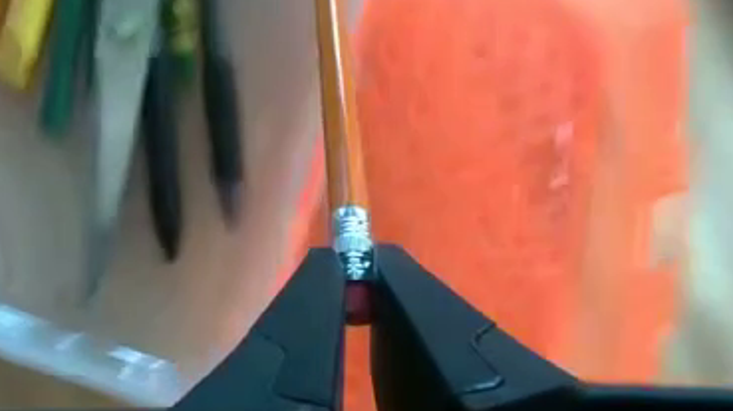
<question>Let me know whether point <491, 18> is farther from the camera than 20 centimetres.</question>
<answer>Yep</answer>
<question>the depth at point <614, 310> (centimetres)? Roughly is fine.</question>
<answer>25 centimetres</answer>
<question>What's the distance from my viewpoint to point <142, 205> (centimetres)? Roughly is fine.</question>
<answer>19 centimetres</answer>
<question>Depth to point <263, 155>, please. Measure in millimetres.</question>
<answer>206 millimetres</answer>
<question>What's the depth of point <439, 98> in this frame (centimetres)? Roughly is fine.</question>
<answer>25 centimetres</answer>
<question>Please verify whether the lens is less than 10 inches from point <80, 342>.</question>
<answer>Yep</answer>
